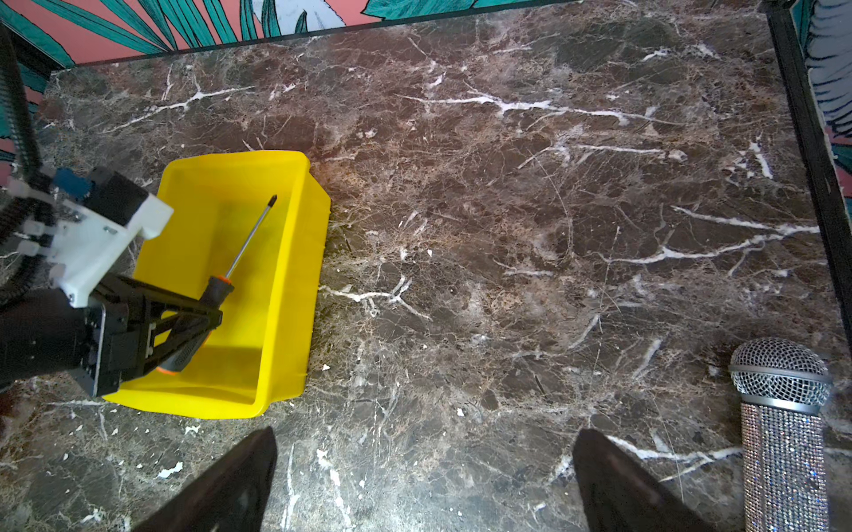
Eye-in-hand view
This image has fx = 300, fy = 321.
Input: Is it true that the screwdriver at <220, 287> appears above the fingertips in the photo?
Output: Yes.
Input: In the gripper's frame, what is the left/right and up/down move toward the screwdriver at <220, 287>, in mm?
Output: The alignment correction needed for the screwdriver at <220, 287> in the gripper's own frame is 204 millimetres to the left and 61 millimetres down.
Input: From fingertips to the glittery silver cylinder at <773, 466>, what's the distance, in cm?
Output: Distance is 28.3 centimetres.
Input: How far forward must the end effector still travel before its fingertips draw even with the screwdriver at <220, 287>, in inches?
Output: Around 8.2 inches forward.
